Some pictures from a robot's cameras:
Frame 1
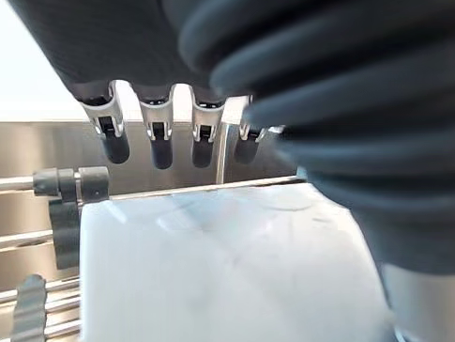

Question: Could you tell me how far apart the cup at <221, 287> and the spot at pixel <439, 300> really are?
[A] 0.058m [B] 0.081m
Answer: A

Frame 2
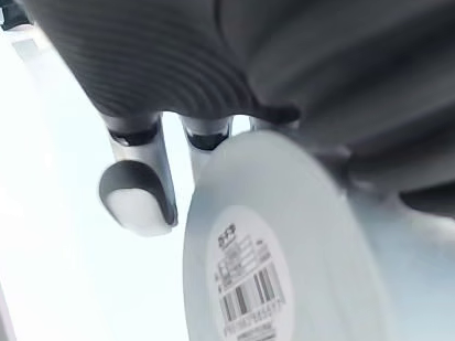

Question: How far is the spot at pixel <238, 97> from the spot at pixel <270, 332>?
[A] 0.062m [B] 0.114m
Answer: A

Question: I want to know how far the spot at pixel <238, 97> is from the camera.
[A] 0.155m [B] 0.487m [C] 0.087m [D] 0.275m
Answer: C

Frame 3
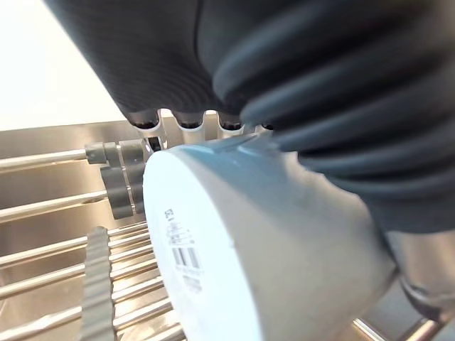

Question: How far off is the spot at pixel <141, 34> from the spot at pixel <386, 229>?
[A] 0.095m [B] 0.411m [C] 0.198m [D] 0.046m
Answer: A

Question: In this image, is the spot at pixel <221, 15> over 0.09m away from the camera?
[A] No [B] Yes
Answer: A

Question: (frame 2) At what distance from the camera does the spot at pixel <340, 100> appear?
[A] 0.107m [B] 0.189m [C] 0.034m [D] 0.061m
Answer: D

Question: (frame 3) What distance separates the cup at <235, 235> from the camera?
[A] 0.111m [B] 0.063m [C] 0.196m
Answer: B

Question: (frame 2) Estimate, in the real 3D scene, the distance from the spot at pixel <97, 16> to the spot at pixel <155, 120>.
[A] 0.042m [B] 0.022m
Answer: A

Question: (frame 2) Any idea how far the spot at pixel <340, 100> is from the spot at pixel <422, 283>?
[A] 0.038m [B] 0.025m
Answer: A

